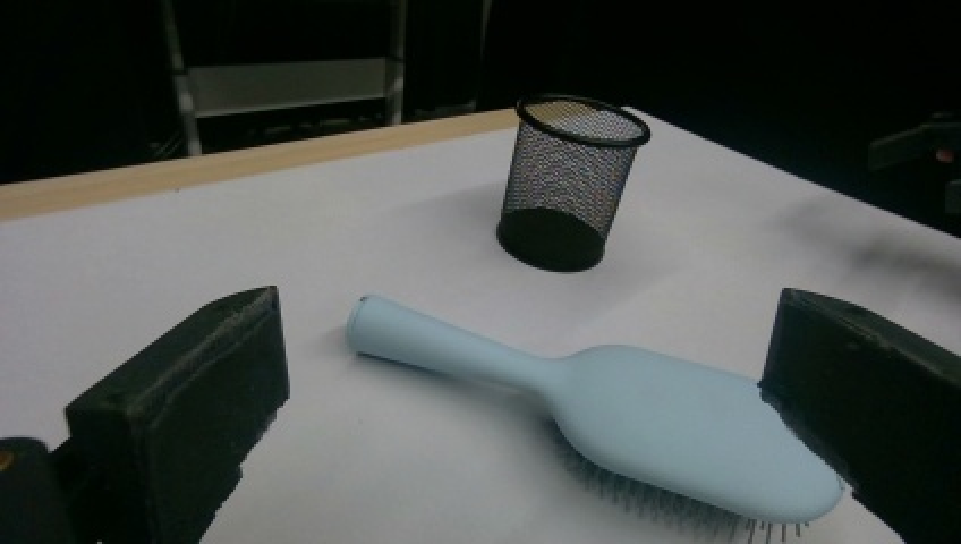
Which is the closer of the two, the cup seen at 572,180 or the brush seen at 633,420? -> brush
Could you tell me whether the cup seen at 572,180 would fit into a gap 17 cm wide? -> Yes.
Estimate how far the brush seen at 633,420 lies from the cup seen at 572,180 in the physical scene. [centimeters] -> 15.9
